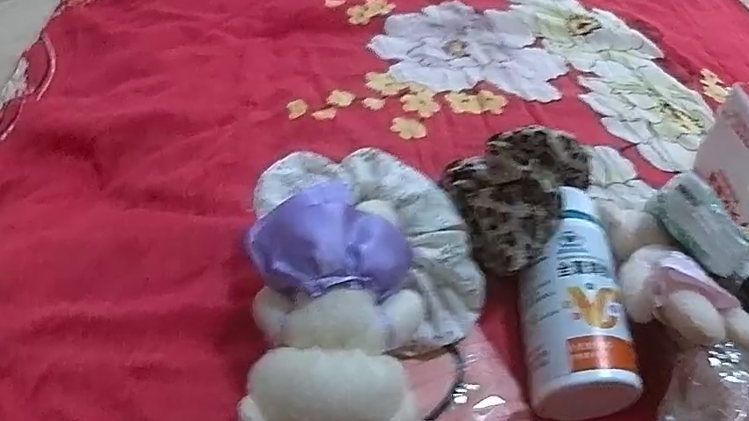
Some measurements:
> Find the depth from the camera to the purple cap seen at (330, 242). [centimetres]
19.4
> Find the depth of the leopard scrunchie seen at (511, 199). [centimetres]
24.6
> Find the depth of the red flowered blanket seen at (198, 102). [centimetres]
33.9
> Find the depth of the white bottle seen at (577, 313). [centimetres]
22.2
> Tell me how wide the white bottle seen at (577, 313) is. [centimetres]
4.7
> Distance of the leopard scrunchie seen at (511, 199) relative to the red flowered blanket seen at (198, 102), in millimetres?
226
